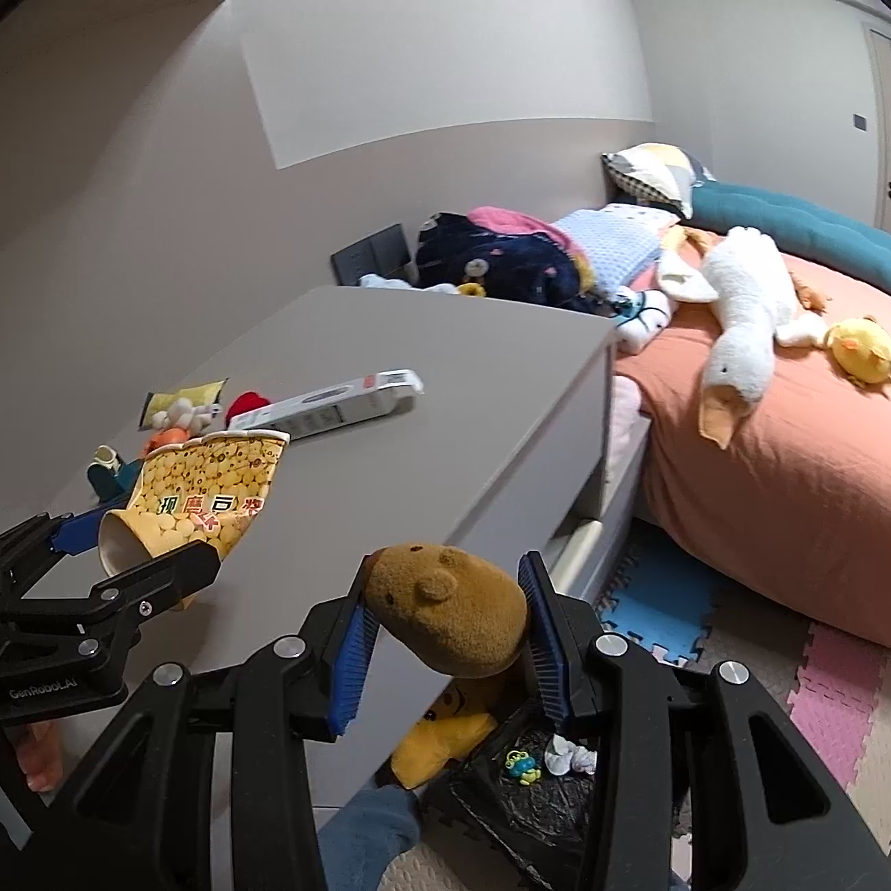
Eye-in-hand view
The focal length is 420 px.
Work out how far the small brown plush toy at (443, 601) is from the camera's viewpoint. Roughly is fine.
In camera coordinates, the small brown plush toy at (443, 601) has a depth of 9 centimeters.
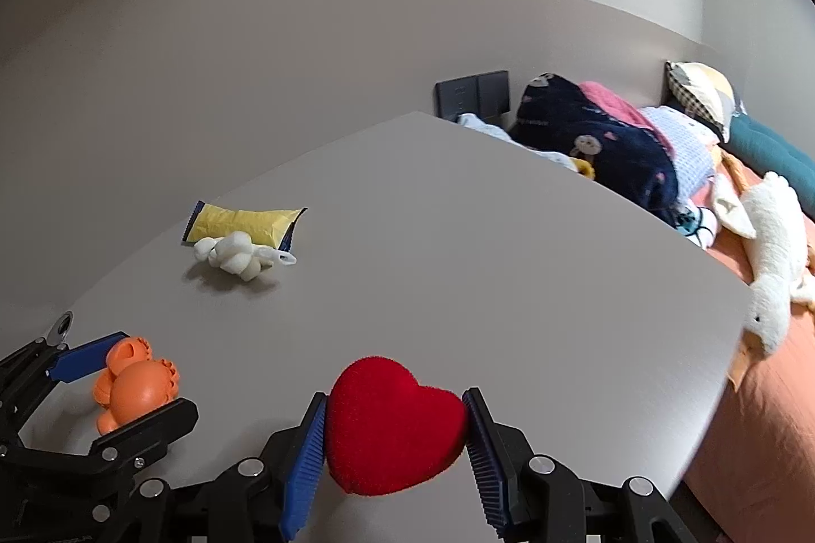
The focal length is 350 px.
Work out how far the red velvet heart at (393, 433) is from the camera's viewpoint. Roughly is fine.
In camera coordinates, the red velvet heart at (393, 433) has a depth of 10 centimeters.
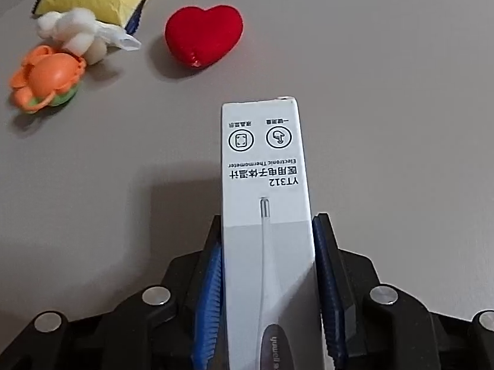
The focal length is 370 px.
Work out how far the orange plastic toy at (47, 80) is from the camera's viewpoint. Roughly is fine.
In camera coordinates, the orange plastic toy at (47, 80) has a depth of 19 centimeters.
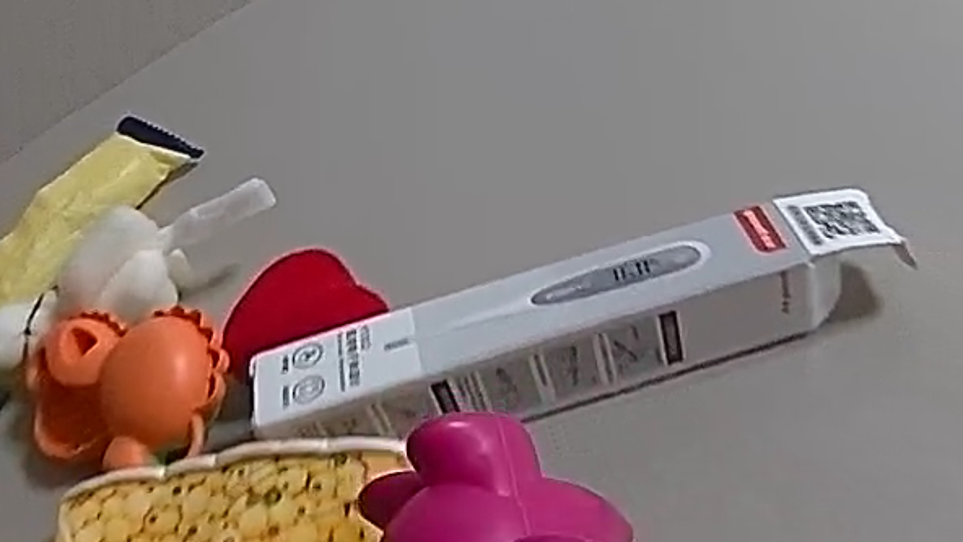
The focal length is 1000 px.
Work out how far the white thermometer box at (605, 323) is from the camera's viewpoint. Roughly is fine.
In camera coordinates, the white thermometer box at (605, 323) has a depth of 23 centimeters.
